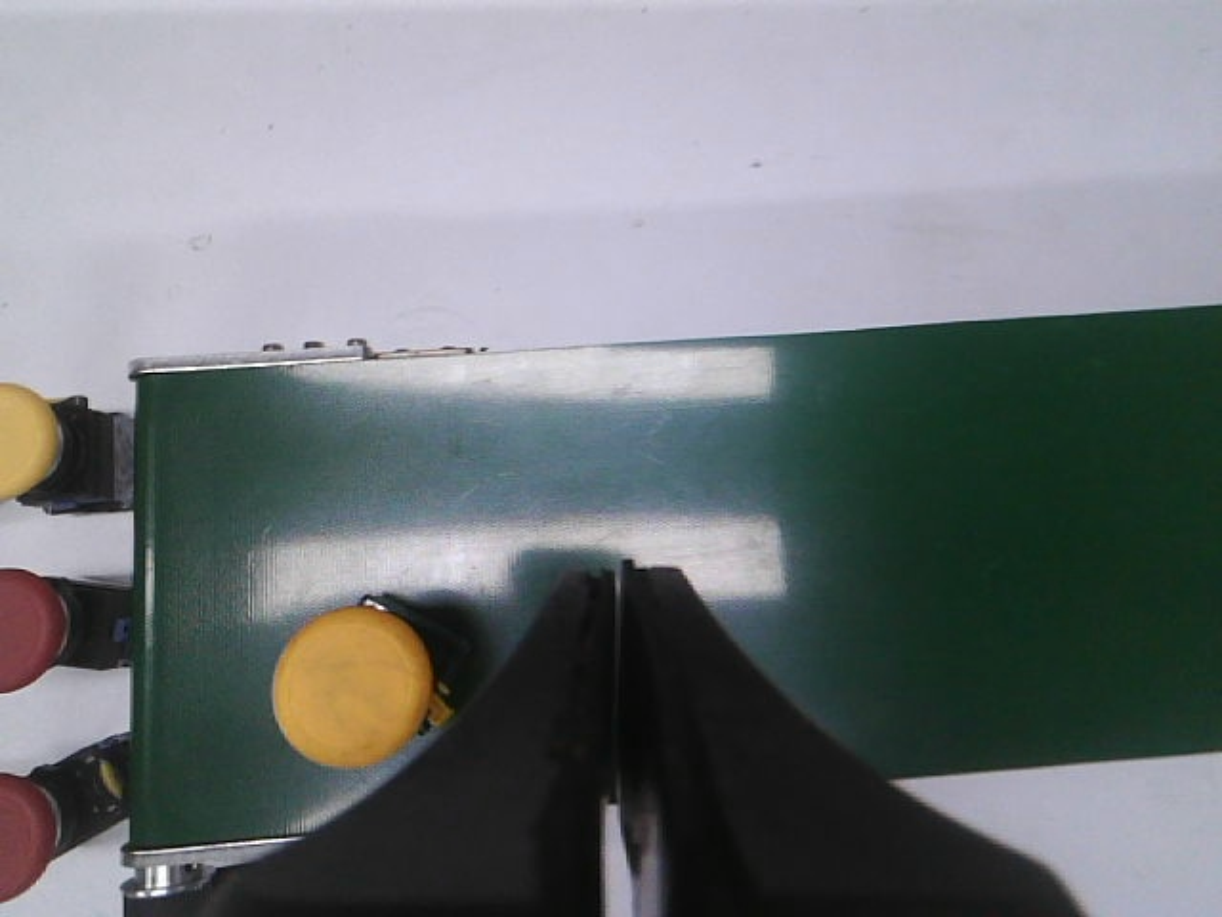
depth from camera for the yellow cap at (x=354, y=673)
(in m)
Around 0.243 meters

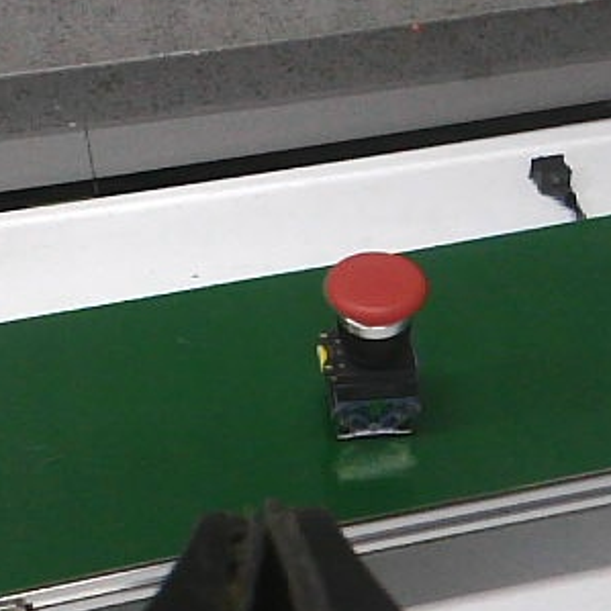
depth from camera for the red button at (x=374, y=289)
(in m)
Around 0.370 meters

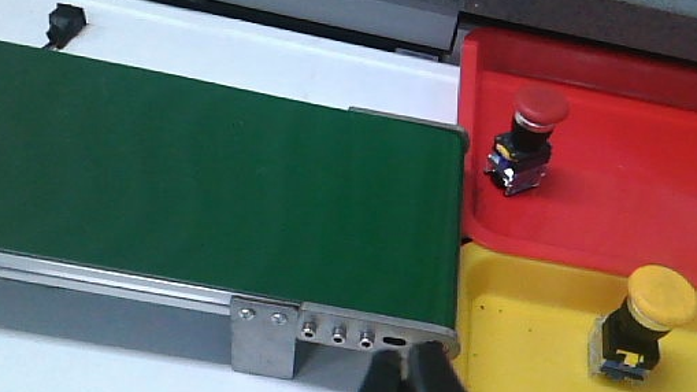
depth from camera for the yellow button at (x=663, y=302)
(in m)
Around 0.355 meters

